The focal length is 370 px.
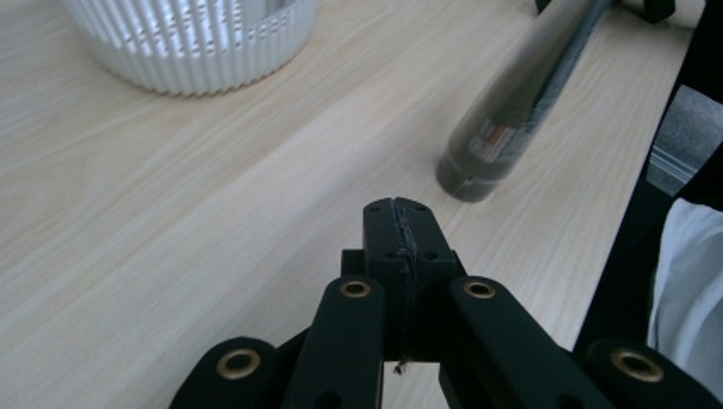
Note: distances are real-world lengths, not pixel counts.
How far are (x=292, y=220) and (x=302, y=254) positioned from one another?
0.020m

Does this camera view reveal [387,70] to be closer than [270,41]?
No

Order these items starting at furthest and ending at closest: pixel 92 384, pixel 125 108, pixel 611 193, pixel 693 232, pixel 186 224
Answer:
pixel 693 232 > pixel 611 193 > pixel 125 108 > pixel 186 224 > pixel 92 384

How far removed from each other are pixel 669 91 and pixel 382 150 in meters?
0.274

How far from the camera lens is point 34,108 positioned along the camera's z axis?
0.665 feet

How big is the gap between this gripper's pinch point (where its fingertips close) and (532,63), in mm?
95

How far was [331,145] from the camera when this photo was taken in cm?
22.3

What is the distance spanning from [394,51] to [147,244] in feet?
0.700

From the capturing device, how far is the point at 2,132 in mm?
192

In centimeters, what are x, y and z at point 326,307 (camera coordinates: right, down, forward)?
(-0.6, 1.9, 6.7)

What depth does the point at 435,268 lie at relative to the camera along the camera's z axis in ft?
0.263

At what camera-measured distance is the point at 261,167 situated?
0.206 m

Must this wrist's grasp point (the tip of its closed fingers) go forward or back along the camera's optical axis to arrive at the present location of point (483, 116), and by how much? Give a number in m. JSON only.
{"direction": "forward", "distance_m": 0.059}

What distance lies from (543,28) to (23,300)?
0.785 ft

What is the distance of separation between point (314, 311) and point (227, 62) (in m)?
0.145

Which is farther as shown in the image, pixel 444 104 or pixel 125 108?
pixel 444 104

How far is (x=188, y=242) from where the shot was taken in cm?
17.8

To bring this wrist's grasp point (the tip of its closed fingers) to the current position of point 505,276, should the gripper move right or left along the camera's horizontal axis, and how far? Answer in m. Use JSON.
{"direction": "right", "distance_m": 0.067}

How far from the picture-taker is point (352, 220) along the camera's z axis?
199 millimetres

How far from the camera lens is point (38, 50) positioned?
22.5cm

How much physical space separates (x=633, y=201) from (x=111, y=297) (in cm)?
39.6

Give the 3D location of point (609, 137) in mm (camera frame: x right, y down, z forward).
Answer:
(182, -50, 270)

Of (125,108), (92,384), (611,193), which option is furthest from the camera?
(611,193)

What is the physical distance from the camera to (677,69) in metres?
0.336

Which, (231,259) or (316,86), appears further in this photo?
(316,86)

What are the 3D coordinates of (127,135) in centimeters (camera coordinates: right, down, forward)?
(-12.9, -3.8, 20.3)

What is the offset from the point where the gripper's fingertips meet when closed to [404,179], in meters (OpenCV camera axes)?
(0.016, -0.022, 0.105)
